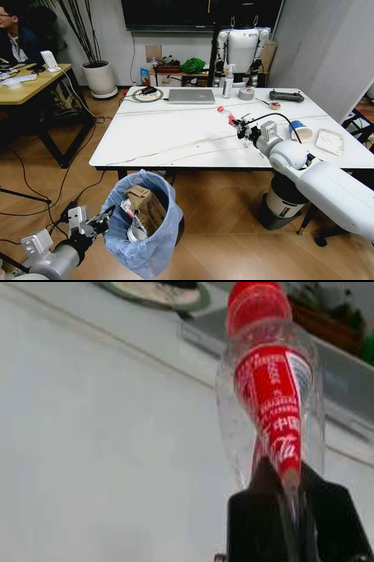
(1) Find the distance between point <95, 452> and the camera.
Solution: 37.6 centimetres
(2) Find the distance between point <188, 538> and the camera.
Solution: 31.3 centimetres
(3) Find the distance between point <168, 297> and the camera.
Solution: 73.0 centimetres
(4) Find the distance between point <328, 309> and the camera.
Solution: 199.9 centimetres
(5) Find the distance between point <15, 397> and the camera.
Solution: 42.1 centimetres
(6) Find the distance between point <300, 302> and the camera.
Solution: 201.5 centimetres
(7) From where this photo was taken, how far away is point <156, 461>?
Solution: 38.1 centimetres
(8) Can you estimate how far point <95, 452> is from point <300, 302>?
Solution: 183.8 centimetres
